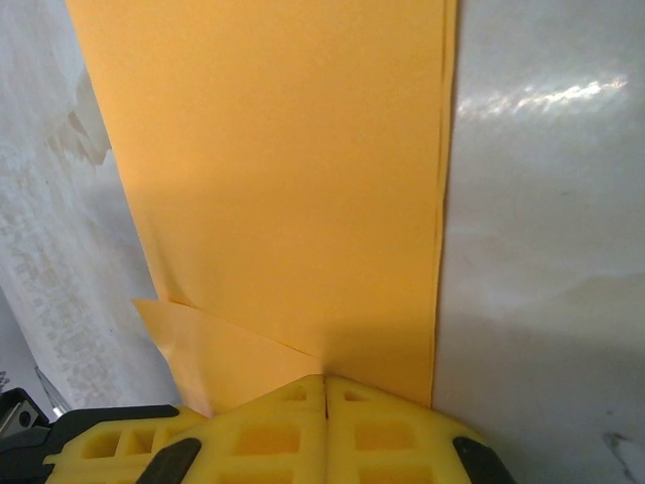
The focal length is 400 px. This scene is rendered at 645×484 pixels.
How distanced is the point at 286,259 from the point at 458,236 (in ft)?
0.130

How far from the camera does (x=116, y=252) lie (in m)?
0.162

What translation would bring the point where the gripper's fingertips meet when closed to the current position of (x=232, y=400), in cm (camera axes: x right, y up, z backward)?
(-3.1, -1.6, -3.9)

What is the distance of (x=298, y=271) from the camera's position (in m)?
0.085

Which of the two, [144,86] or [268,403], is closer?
[268,403]

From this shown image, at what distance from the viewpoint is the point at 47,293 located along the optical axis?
1.002 feet

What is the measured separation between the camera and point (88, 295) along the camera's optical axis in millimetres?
221

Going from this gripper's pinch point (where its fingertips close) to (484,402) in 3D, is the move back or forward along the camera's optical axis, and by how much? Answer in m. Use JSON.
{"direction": "back", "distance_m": 0.028}

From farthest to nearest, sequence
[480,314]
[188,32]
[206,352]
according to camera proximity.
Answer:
[206,352] → [188,32] → [480,314]

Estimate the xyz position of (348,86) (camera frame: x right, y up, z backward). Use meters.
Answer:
(0.004, 0.025, -0.061)

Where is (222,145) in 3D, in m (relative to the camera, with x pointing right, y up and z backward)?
(-0.022, 0.022, -0.087)

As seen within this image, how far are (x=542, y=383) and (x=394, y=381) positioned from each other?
2.8cm

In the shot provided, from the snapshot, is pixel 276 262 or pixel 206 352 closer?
pixel 276 262

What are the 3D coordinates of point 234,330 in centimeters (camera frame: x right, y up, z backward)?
(-2.5, -2.4, -11.3)

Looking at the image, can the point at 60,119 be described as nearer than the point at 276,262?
No

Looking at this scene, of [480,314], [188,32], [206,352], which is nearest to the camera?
[480,314]

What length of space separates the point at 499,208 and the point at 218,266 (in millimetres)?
75

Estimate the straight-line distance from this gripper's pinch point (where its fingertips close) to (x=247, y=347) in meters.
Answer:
0.029

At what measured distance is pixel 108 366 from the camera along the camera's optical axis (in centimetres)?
25.1

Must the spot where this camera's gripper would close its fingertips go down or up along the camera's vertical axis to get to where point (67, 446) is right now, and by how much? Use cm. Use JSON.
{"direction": "down", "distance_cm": 2.8}

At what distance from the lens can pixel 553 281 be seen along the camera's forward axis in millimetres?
51

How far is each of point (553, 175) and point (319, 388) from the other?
0.059 metres

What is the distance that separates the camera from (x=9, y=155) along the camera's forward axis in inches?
9.04

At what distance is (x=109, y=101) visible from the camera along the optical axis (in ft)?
0.378

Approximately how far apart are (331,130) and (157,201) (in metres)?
0.072

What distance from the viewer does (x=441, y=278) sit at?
6.2 cm
